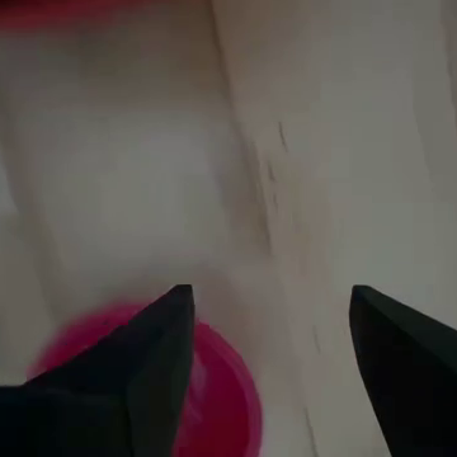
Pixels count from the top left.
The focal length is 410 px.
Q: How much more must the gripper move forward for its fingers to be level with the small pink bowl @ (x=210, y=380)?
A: Projected onto the approach axis, the distance from the fingertips to the small pink bowl @ (x=210, y=380) comes to 0.099 meters.
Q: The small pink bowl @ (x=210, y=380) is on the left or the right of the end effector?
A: To grasp the small pink bowl @ (x=210, y=380), the jaws have to slide left.
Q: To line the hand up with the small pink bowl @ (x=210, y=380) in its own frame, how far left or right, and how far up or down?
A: In the end effector's frame, pointing the fingers straight at the small pink bowl @ (x=210, y=380) calls for a shift of 0.024 meters to the left and 0.112 meters down.
